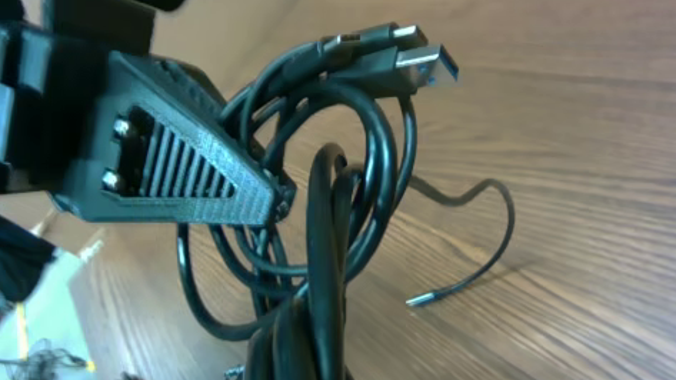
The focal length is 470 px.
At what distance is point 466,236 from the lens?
45.2 centimetres

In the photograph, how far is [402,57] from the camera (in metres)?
0.14

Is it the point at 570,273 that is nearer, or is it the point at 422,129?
the point at 570,273

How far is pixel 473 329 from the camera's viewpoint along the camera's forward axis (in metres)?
0.40

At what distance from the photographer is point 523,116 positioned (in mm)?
496

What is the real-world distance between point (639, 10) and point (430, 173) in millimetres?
263

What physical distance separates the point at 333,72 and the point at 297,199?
491 mm

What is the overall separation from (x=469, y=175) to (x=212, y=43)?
0.69m

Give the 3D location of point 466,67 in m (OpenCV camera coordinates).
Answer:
(0.158, -0.151, 0.590)

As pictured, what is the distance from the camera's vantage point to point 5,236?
112.36 inches

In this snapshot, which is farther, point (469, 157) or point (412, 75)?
point (469, 157)

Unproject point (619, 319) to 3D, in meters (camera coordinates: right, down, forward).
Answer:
(0.203, 0.094, 0.342)

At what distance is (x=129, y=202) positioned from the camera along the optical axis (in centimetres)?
17.1

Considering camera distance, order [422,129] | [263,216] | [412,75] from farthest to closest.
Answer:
[422,129], [263,216], [412,75]

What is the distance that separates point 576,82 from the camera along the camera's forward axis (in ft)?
1.59

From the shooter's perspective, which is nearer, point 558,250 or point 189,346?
point 558,250

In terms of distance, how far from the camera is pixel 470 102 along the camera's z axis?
0.55m

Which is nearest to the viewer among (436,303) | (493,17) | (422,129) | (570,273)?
(570,273)

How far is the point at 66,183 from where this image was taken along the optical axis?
6.87 inches

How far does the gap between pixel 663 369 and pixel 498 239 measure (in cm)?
15.6

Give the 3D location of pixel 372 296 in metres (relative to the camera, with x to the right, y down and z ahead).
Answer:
(0.034, 0.108, 0.471)

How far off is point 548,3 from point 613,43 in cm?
11.9

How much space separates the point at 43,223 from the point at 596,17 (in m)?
0.94
